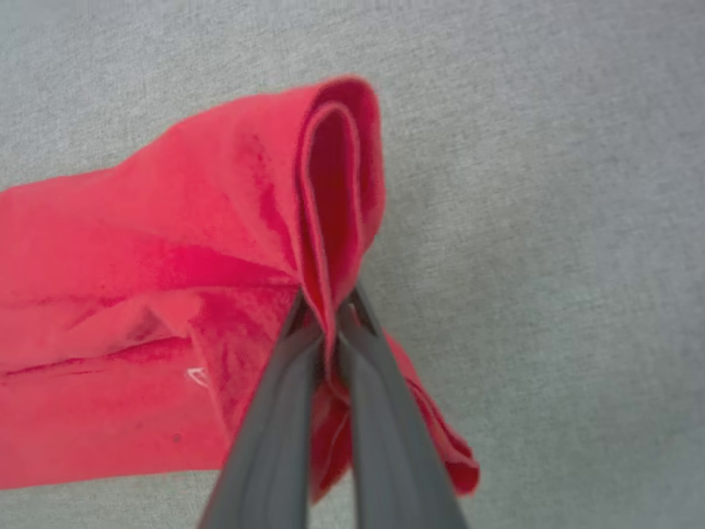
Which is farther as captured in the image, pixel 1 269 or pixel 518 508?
pixel 1 269

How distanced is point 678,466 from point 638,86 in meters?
0.149

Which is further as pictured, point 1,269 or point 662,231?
point 1,269

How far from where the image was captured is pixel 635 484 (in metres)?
0.136

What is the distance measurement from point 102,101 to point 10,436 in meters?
0.186

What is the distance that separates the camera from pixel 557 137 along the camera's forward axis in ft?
0.498

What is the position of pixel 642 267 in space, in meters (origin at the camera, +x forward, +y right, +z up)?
(0.142, 0.111, -0.001)

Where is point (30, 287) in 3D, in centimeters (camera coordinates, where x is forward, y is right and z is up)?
(17.1, -16.8, -1.2)

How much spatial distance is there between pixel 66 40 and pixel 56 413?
217 mm

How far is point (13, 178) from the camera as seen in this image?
0.187 meters

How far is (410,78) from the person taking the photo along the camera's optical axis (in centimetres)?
16.2

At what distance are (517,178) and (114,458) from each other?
0.228m

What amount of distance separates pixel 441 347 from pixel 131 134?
0.605 feet

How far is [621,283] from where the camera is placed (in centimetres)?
14.3

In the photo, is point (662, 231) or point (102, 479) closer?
point (662, 231)

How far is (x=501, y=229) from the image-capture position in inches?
5.90

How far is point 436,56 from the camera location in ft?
0.530

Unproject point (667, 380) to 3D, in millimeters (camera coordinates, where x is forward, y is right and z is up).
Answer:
(136, 116, -43)

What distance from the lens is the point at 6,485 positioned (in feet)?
0.576

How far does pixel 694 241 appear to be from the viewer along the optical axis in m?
0.141

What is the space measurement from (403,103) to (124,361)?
179 millimetres
